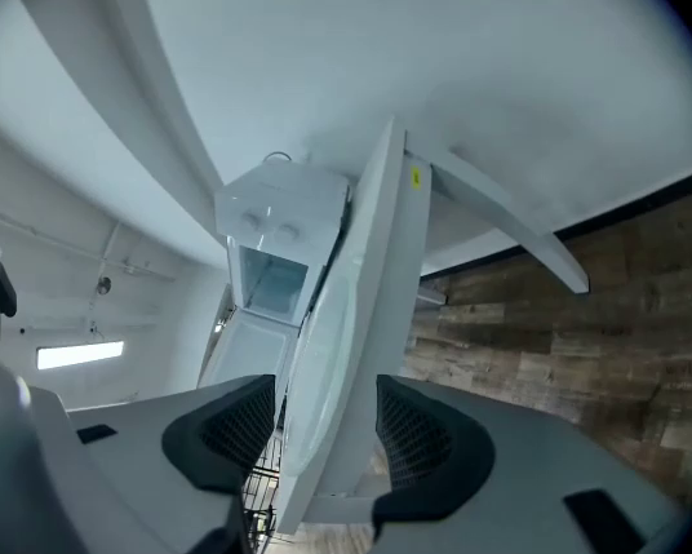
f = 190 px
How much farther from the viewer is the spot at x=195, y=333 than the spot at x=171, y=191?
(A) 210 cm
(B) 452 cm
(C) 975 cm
A
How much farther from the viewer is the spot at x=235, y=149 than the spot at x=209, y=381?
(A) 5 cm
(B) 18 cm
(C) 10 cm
C
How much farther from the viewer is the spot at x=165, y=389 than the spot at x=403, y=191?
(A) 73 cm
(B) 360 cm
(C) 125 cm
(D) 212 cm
D
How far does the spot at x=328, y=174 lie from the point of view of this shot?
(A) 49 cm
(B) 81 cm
A
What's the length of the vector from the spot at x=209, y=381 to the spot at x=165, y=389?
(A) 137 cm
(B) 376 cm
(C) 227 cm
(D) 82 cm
B
